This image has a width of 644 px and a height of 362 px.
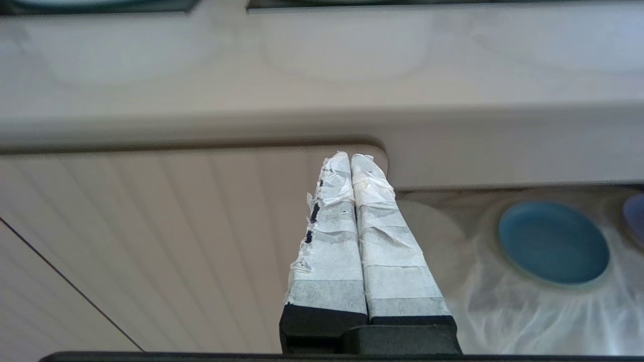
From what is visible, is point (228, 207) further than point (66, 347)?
No

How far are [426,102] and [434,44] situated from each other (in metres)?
0.14

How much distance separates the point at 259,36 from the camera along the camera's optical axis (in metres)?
0.41

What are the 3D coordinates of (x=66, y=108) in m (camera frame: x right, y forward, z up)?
(-0.227, 0.289, 0.068)

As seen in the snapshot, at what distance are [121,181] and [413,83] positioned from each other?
299mm

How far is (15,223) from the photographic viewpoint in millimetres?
365

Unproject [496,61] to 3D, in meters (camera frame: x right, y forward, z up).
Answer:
(0.184, 0.344, 0.130)

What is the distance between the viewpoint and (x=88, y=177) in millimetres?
317

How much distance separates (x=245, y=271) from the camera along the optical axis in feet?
1.40

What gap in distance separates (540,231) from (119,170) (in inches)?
30.29

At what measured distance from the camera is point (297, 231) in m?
0.37

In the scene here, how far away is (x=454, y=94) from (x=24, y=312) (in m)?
0.68

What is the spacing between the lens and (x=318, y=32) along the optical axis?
0.42m

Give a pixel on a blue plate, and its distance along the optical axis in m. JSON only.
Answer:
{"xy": [553, 241], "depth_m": 0.673}

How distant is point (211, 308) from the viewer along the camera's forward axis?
0.50 metres

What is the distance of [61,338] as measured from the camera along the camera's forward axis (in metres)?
0.57

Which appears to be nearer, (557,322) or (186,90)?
(186,90)

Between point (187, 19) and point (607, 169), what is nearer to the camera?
point (607, 169)
